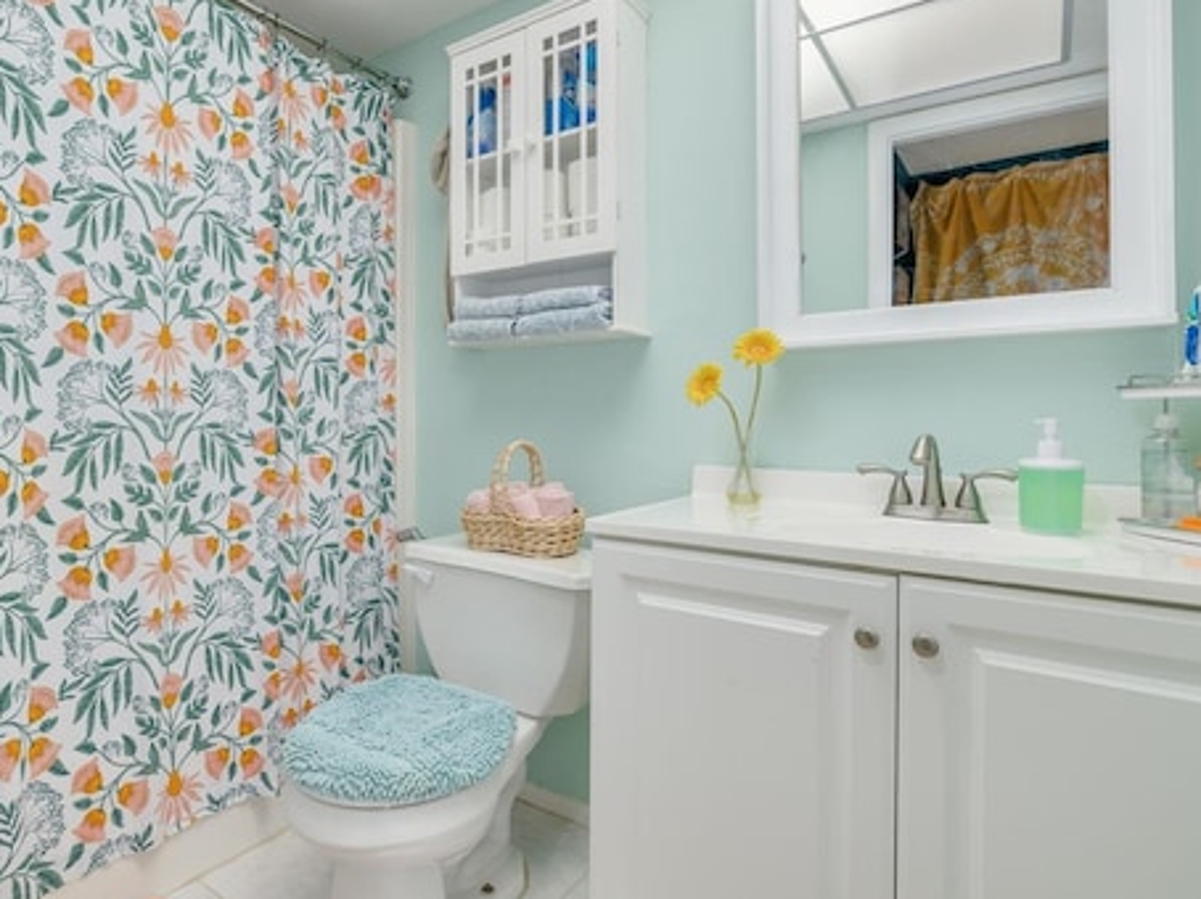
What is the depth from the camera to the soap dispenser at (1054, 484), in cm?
105.6
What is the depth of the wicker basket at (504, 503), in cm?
155.0
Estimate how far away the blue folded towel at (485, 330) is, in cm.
171.2
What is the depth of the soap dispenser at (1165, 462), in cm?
102.1
